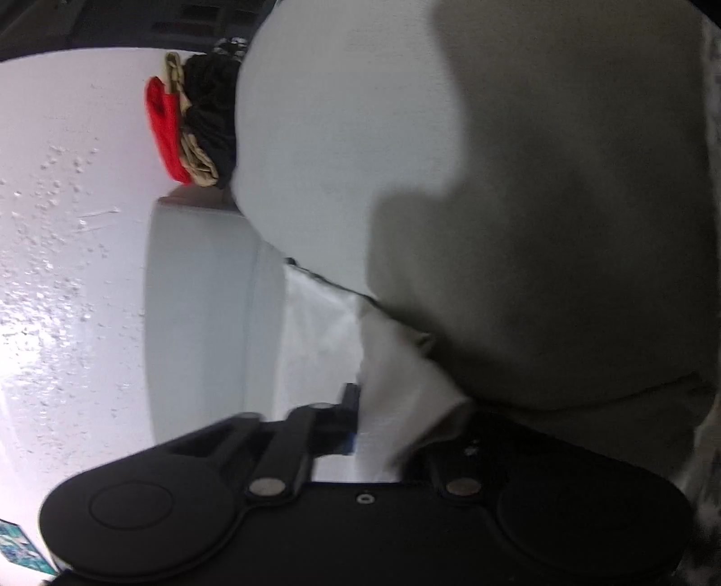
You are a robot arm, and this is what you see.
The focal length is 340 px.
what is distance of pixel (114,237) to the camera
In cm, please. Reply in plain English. The distance between the lens and pixel (114,237) is 57.8 cm.
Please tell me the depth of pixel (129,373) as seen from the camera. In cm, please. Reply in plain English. From the lens, pixel (129,373) is about 69.7 cm away.
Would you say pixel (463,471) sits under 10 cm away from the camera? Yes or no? yes
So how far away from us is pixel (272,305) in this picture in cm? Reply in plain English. Pixel (272,305) lies at roughly 42.9 cm from the camera.
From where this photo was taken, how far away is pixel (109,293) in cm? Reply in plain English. In this image, the depth of pixel (109,293) is roughly 61.4 cm.
